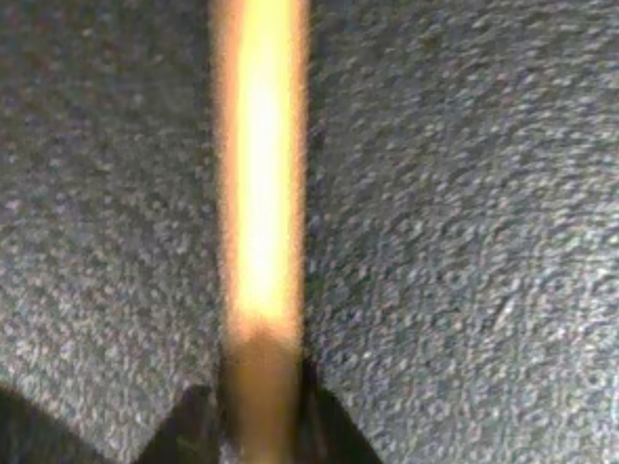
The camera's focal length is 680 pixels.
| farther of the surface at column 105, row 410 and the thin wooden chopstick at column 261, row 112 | the surface at column 105, row 410 |
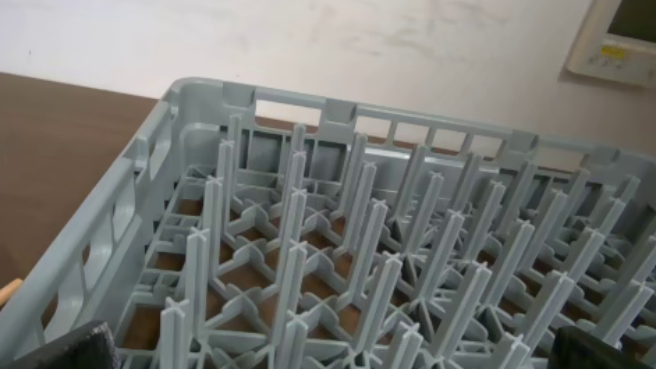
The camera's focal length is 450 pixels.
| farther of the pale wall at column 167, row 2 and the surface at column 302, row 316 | the pale wall at column 167, row 2 |
